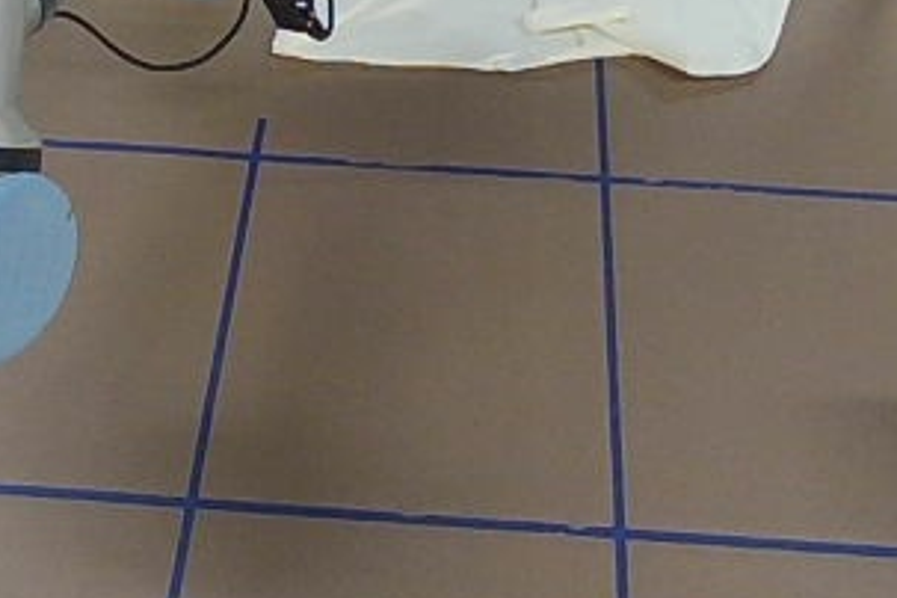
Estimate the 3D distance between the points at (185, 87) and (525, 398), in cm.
55.2
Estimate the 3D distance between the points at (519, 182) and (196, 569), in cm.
53.5
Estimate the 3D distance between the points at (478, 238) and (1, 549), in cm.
55.8
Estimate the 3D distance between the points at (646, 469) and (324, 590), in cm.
32.2
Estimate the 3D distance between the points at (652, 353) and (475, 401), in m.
0.189
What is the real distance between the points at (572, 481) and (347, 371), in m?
0.243
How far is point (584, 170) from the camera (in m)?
1.241
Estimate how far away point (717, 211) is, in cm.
121.1
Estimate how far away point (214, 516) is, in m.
1.009
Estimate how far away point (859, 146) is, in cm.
126.3
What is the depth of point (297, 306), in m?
1.139
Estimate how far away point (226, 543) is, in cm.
99.8
